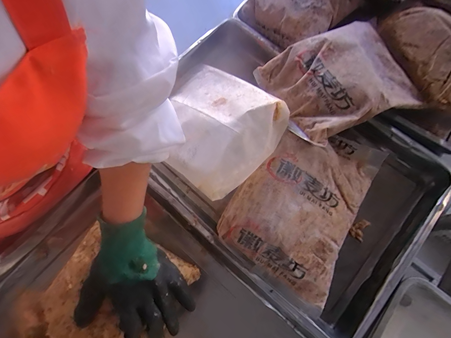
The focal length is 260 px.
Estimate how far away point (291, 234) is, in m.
0.412
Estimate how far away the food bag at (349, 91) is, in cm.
46.7
